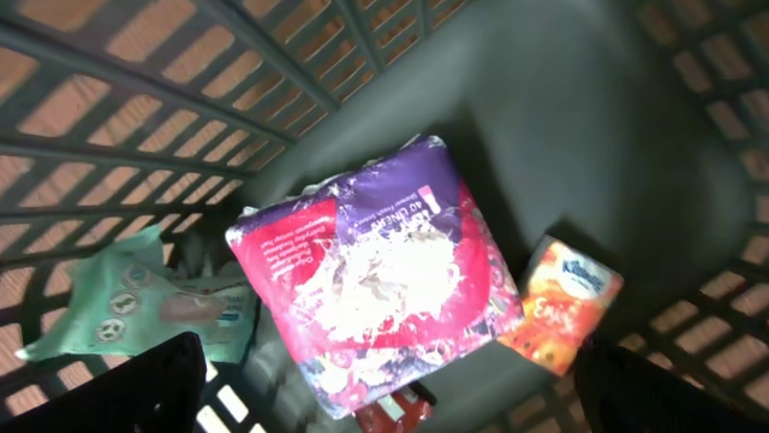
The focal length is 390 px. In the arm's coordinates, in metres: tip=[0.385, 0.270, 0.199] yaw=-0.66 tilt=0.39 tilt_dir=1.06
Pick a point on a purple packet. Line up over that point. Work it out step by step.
Purple packet: pixel (385, 265)
Where the gripper would land: (398, 264)
Gap right in the picture ≈ -0.006 m
Gap up in the picture ≈ 0.000 m
Picture right, in the arm's axes = (cos(yaw), sin(yaw)) = (cos(-0.66), sin(-0.66)) = (0.790, -0.613)
Picture up, in the arm's axes = (-sin(yaw), cos(yaw)) = (0.613, 0.790)
Move = gap right × picture right + gap up × picture up = -0.006 × (0.790, -0.613) + 0.000 × (0.613, 0.790) = (-0.005, 0.004) m
Target = tip + move = (0.385, 0.270) + (-0.005, 0.004) = (0.380, 0.274) m
Length of the move = √((-0.005)² + 0.004²) = 0.006 m
Lined up to begin with (within 0.02 m)? 0.006 < 0.02, so yes
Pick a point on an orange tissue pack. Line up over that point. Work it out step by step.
Orange tissue pack: pixel (561, 304)
Where the gripper would land: (398, 264)
Gap right in the picture ≈ 0.100 m
Gap up in the picture ≈ -0.029 m
Picture right, in the arm's axes = (cos(yaw), sin(yaw)) = (cos(-0.66), sin(-0.66)) = (0.790, -0.613)
Picture up, in the arm's axes = (-sin(yaw), cos(yaw)) = (0.613, 0.790)
Move = gap right × picture right + gap up × picture up = 0.100 × (0.790, -0.613) + (-0.029) × (0.613, 0.790) = (0.061, -0.084) m
Target = tip + move = (0.385, 0.270) + (0.061, -0.084) = (0.446, 0.186) m
Length of the move = √(0.061² + (-0.084)²) = 0.104 m
Lined up to begin with (within 0.02 m)? 0.104 ≥ 0.02, so no
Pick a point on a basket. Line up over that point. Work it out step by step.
Basket: pixel (625, 120)
Where the gripper would land: (398, 264)
Gap right in the picture ≈ 0.141 m
Gap up in the picture ≈ 0.086 m
Picture right, in the arm's axes = (cos(yaw), sin(yaw)) = (cos(-0.66), sin(-0.66)) = (0.790, -0.613)
Picture up, in the arm's axes = (-sin(yaw), cos(yaw)) = (0.613, 0.790)
Move = gap right × picture right + gap up × picture up = 0.141 × (0.790, -0.613) + 0.086 × (0.613, 0.790) = (0.164, -0.018) m
Target = tip + move = (0.385, 0.270) + (0.164, -0.018) = (0.549, 0.252) m
Length of the move = √(0.164² + (-0.018)²) = 0.165 m
Lined up to begin with (within 0.02 m)? 0.165 ≥ 0.02, so no
